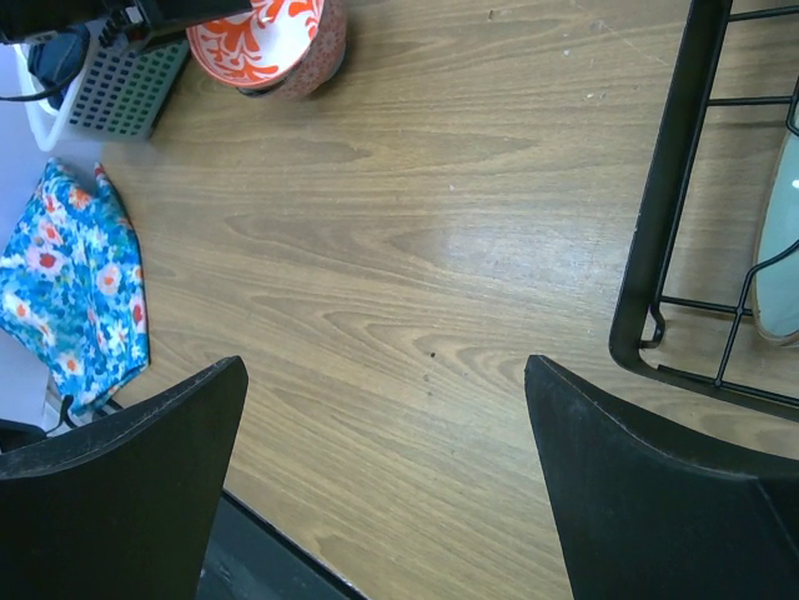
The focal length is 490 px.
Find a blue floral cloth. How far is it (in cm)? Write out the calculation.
Position in the image: (75, 288)
Edge pixels: (60, 163), (81, 414)
Apparent size = √((81 − 60)² + (414 − 163)²) = 252 px
Real size ≈ 34.1 cm
Depth = focal length × real size ÷ apparent size = 490 × 34.1 ÷ 252 = 66.3 cm
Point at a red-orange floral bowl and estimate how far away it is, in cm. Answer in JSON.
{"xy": [256, 38], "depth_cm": 39.5}
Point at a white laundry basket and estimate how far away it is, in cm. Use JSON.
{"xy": [119, 88], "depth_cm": 52.8}
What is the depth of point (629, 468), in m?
0.081
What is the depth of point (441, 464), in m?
0.315
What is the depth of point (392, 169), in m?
0.360
